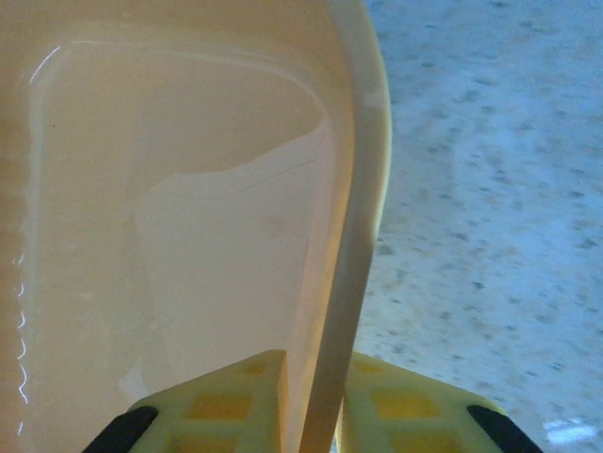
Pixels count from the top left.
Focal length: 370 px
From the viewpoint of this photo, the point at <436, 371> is 5.0 inches away.
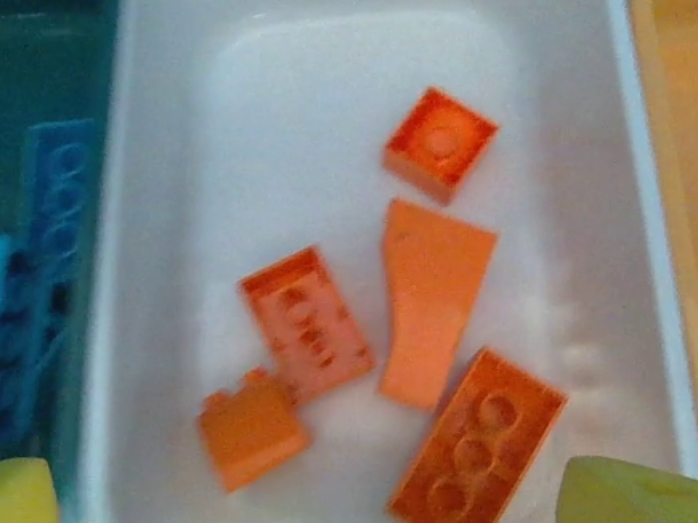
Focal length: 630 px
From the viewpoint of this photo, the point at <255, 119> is 10.1 inches away.
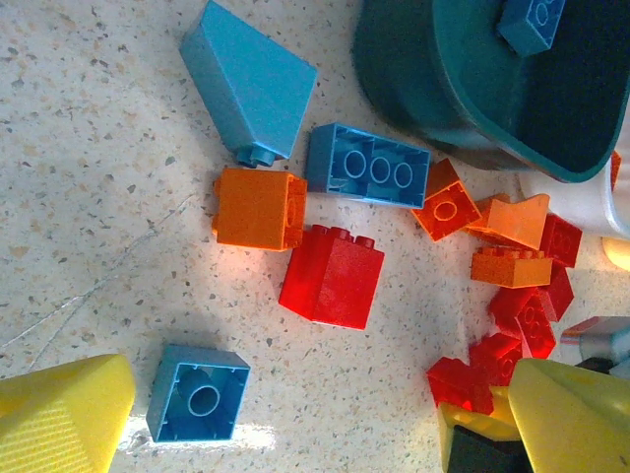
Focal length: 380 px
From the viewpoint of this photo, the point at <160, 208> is 6.2 inches away.
